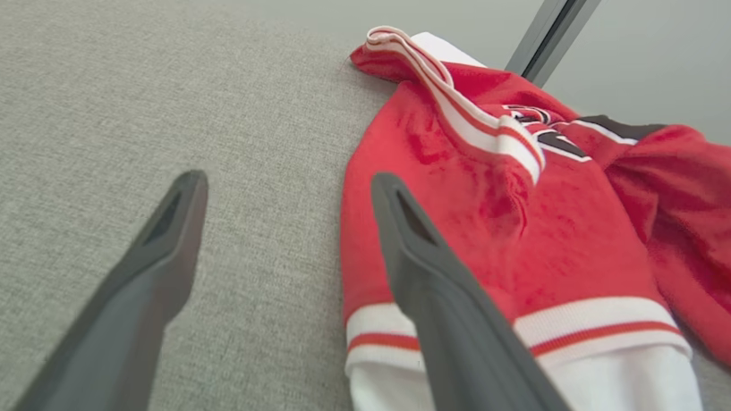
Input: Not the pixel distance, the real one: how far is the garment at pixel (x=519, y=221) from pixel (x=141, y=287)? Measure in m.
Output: 0.14 m
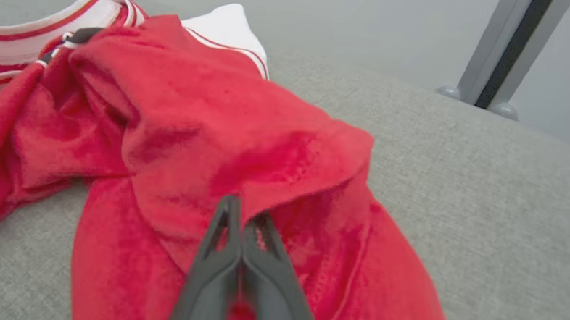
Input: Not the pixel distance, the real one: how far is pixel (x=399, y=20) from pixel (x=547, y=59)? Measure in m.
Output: 0.19 m
